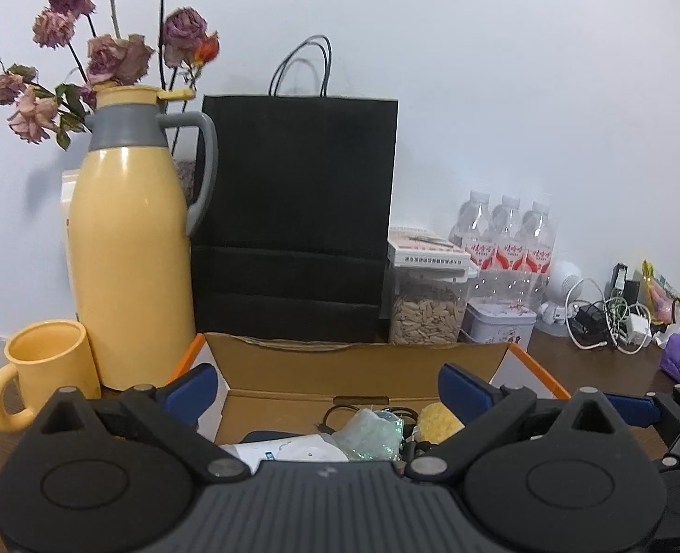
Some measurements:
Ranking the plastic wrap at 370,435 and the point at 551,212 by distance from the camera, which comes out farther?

The point at 551,212

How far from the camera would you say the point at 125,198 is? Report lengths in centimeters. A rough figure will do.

Roughly 27 centimeters

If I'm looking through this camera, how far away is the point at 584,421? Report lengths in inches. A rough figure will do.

Roughly 3 inches

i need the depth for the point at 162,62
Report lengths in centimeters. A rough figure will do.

Roughly 30 centimeters

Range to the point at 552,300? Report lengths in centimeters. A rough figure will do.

Roughly 56 centimeters

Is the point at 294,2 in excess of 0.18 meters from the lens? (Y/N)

Y

